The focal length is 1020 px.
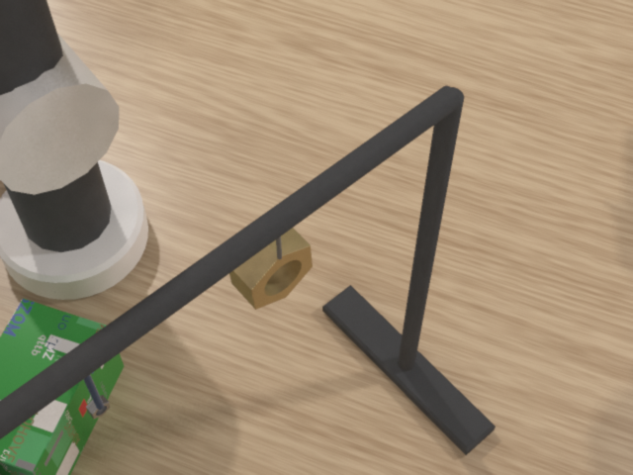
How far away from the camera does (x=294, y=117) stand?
92.2 centimetres

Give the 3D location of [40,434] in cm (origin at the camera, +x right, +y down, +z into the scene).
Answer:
(-18.7, 13.3, 68.6)

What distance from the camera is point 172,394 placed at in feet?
2.547

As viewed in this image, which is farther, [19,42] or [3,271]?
[3,271]

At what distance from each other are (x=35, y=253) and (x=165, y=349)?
0.129 meters

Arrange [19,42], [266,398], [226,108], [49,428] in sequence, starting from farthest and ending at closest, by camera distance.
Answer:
[226,108], [266,398], [49,428], [19,42]

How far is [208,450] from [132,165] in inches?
10.80

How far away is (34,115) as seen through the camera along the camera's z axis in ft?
2.115

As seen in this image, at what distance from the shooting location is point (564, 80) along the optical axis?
3.099 feet

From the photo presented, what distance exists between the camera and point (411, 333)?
2.367 feet

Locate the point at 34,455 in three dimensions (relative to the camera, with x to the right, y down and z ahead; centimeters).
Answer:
(-18.9, 14.6, 67.8)

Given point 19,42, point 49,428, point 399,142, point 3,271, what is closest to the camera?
point 399,142

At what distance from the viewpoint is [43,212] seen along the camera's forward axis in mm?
756

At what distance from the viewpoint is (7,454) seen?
2.227 feet

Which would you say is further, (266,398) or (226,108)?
(226,108)

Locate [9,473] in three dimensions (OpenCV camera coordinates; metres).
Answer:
(-0.210, 0.162, 0.696)

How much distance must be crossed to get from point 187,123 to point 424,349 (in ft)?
0.995

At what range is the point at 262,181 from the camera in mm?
883

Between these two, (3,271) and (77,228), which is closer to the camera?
(77,228)

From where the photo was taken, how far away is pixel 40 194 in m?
0.736

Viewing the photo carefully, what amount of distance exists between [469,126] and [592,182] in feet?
0.393

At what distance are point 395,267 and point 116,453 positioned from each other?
266mm

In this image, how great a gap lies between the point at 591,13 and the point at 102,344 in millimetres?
715
